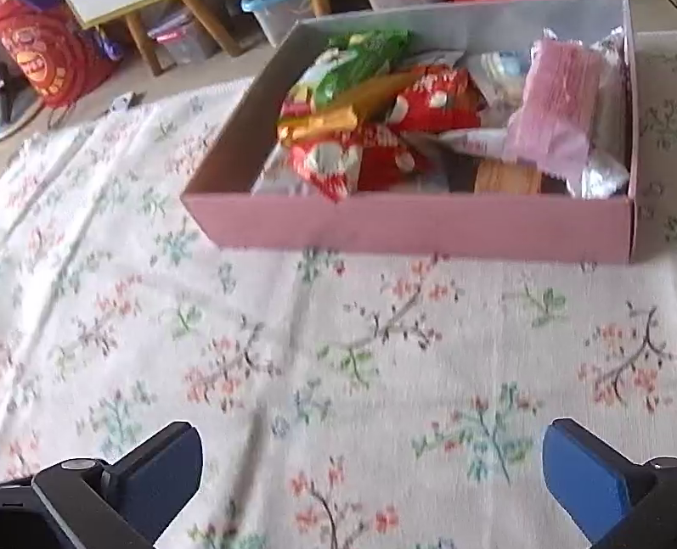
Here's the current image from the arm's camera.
the spot at pixel (209, 35) z-depth	1330 mm
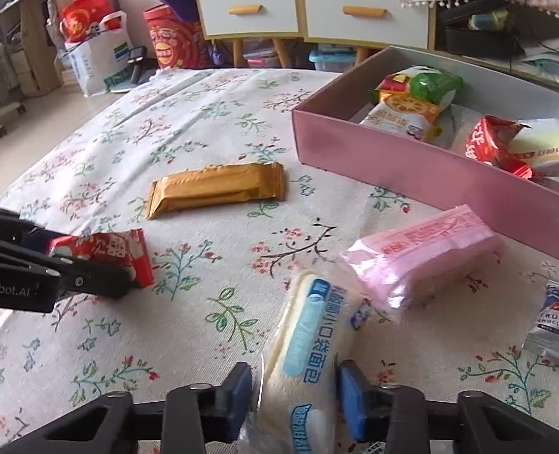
the spot at pixel (32, 149) z-depth	1359 mm
